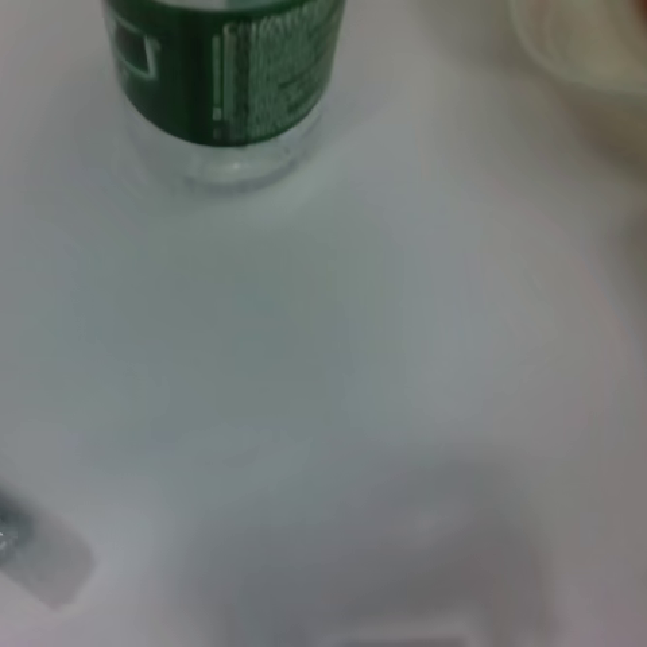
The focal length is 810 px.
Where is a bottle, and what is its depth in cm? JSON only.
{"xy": [224, 80], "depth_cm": 18.6}
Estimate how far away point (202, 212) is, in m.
0.240
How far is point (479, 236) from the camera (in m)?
0.239
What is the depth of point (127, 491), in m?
0.214
